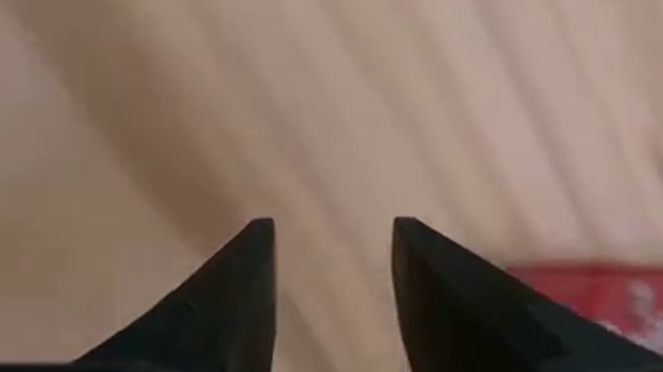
[request] Roughly how far is the point at x=42, y=186 from the point at x=232, y=275 in the actual scene?
[reply] roughly 10.7cm
[request] What distance separates the point at x=562, y=288 from the camera?
[reply] roughly 22.5cm
[request] Checking: how far is the point at x=604, y=206 from my camera right now?
[reply] roughly 24.7cm
[request] Report the depth value at the point at x=232, y=275.
[reply] roughly 8.0cm
